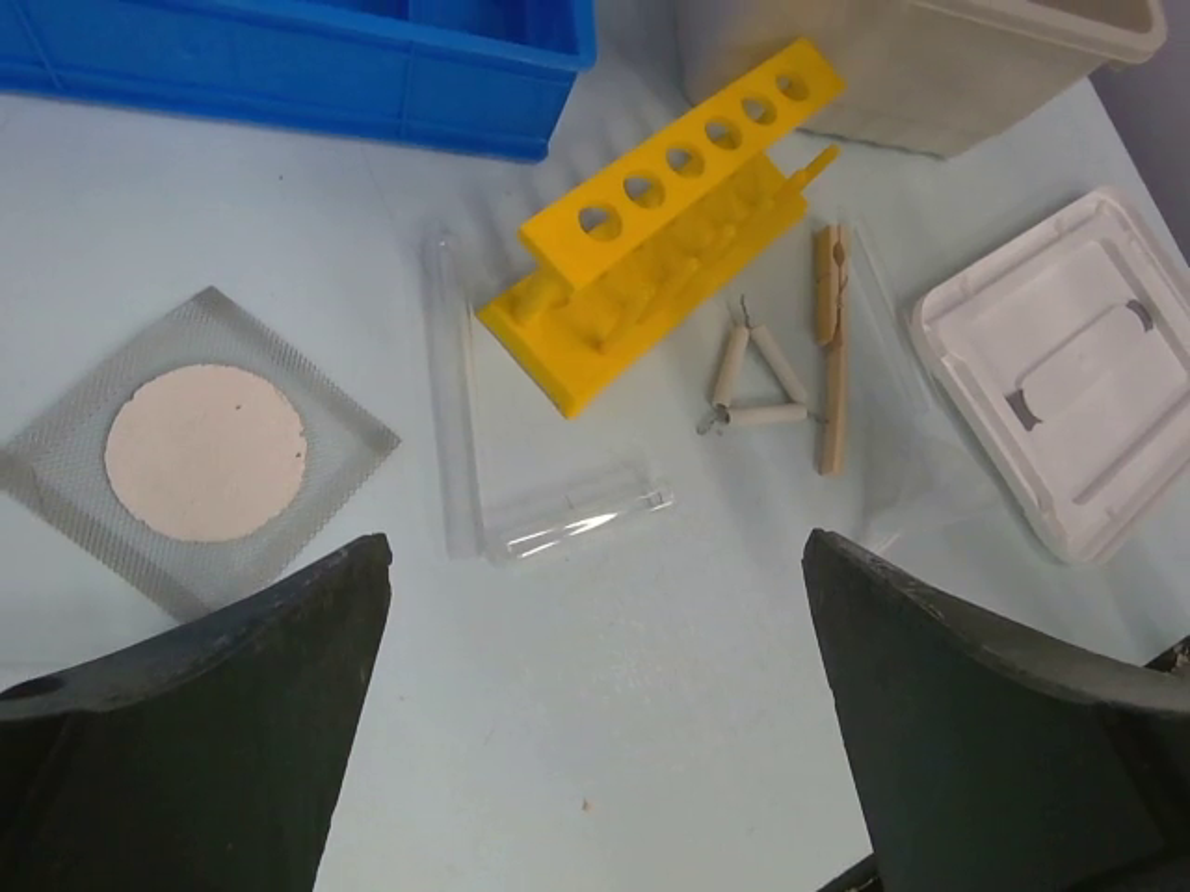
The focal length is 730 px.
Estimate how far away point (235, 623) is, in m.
0.10
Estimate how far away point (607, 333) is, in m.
0.41
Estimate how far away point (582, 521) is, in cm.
39.0
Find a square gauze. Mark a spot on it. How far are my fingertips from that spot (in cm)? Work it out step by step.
Where the fingertips would meet: at (592, 538), depth ~ 14.9 cm
Square gauze: at (201, 452), depth ~ 33.5 cm
Forward = object depth - fingertip depth = 33.5 - 14.9 = 18.6 cm
Right of the fingertips ~ -18.4 cm
Down from the fingertips ~ -1.7 cm
Total distance = sqrt(forward**2 + right**2 + down**2) = sqrt(18.6**2 + (-18.4)**2 + (-1.7)**2) = 26.2 cm
